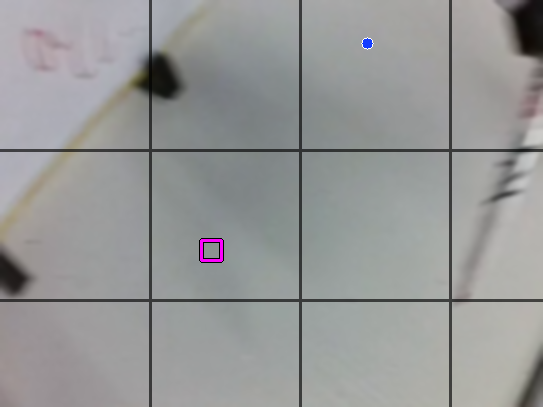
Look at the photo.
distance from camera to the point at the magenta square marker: 0.294 m.
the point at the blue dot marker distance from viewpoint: 0.429 m.
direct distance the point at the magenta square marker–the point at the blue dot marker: 0.242 m.
